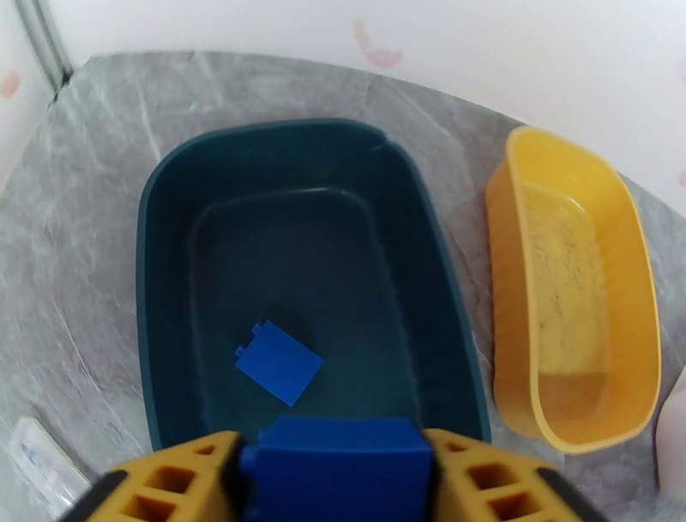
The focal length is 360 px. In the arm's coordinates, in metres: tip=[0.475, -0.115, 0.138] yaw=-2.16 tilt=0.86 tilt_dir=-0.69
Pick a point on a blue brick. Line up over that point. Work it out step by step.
Blue brick: at (337, 459)
Going straight down, the gripper lands at: (341, 445)
Offset right in the image: about -0.005 m
Offset up in the image: about 0.000 m
Image right, in the arm's axes = (cos(yaw), sin(yaw)) = (cos(-2.16), sin(-2.16)) = (-0.556, -0.831)
Image up, in the arm's axes = (-sin(yaw), cos(yaw)) = (0.831, -0.556)
Move = offset right * image right + offset up * image up = -0.005 * (-0.556, -0.831) + 0.000 * (0.831, -0.556) = (0.003, 0.004) m
Goal = tip + move = (0.475, -0.115) + (0.003, 0.004) = (0.478, -0.111) m
Length of the move = sqrt(0.003^2 + 0.004^2) = 0.005 m
Lined up before moving (within 0.02 m)? 0.005 < 0.02, so yes
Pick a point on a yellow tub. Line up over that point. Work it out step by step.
Yellow tub: at (574, 257)
Going straight down, the gripper lands at: (341, 445)
Offset right in the image: about 0.240 m
Offset up in the image: about 0.123 m
Image right, in the arm's axes = (cos(yaw), sin(yaw)) = (cos(-2.16), sin(-2.16)) = (-0.556, -0.831)
Image up, in the arm's axes = (-sin(yaw), cos(yaw)) = (0.831, -0.556)
Move = offset right * image right + offset up * image up = 0.240 * (-0.556, -0.831) + 0.123 * (0.831, -0.556) = (-0.031, -0.268) m
Goal = tip + move = (0.475, -0.115) + (-0.031, -0.268) = (0.444, -0.383) m
Length of the move = sqrt((-0.031)^2 + (-0.268)^2) = 0.270 m
Lined up before moving (within 0.02 m)? 0.270 >= 0.02, so no
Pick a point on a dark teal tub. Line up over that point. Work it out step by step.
Dark teal tub: at (284, 240)
Going straight down, the gripper lands at: (341, 445)
Offset right in the image: about -0.020 m
Offset up in the image: about 0.119 m
Image right, in the arm's axes = (cos(yaw), sin(yaw)) = (cos(-2.16), sin(-2.16)) = (-0.556, -0.831)
Image up, in the arm's axes = (-sin(yaw), cos(yaw)) = (0.831, -0.556)
Move = offset right * image right + offset up * image up = -0.020 * (-0.556, -0.831) + 0.119 * (0.831, -0.556) = (0.110, -0.050) m
Goal = tip + move = (0.475, -0.115) + (0.110, -0.050) = (0.585, -0.165) m
Length of the move = sqrt(0.110^2 + (-0.050)^2) = 0.121 m
Lined up before moving (within 0.02 m)? 0.121 >= 0.02, so no
